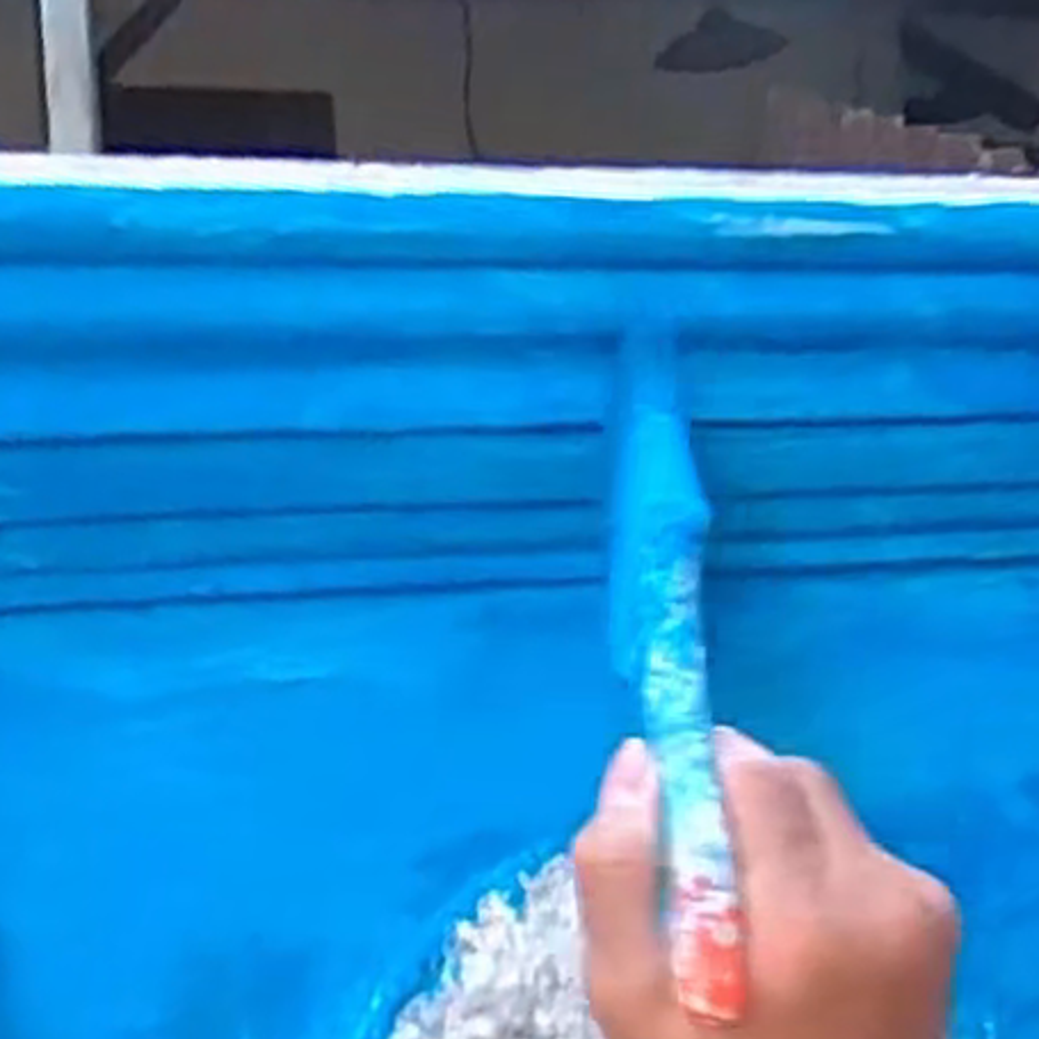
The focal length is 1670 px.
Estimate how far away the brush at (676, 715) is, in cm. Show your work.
Edges: (641, 330), (698, 1017)
True size across the view ≈ 16.8 cm
Size in pixels = √((698 − 641)² + (1017 − 330)²) = 689 px
Depth = focal length × true size ÷ size in pixels = 1670 × 16.8 ÷ 689 = 40.7 cm
